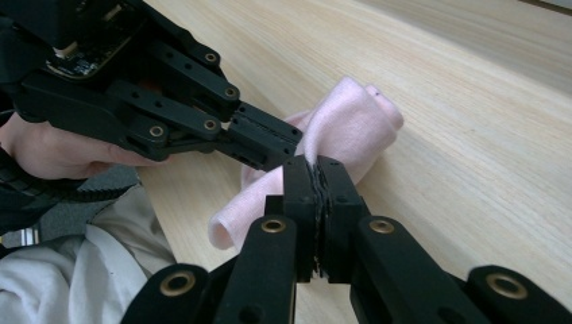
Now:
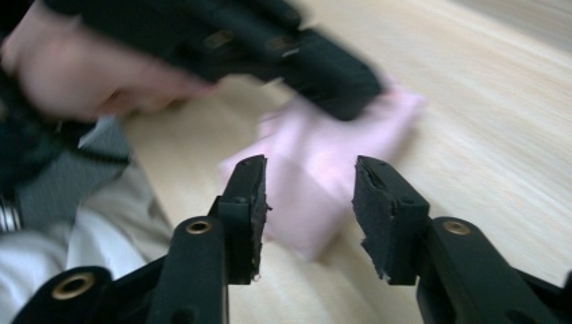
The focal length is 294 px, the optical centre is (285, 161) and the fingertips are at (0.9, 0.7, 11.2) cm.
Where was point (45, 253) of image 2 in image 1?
[54, 265]
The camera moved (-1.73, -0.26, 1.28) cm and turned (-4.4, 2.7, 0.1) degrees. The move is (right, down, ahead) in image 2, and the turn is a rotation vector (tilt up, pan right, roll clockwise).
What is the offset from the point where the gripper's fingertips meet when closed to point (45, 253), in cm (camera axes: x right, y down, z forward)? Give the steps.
In image 1: (54, 265)
Lens distortion: small
Without the rotation = (54, 265) rotated by (4.4, -2.7, -0.1) degrees = (37, 244)
Shift in y = 244 − 253 = -9 px, too small to triangulate
Depth by eye ≈ 22.9 cm
Right of the camera ≈ -18.9 cm
Down from the camera ≈ 7.2 cm
Offset = (right, down, depth) − fingertips = (-18.9, 7.2, 22.9) − (0.9, 0.7, 11.2) = (-19.8, 6.5, 11.7) cm
Between the fingers? no
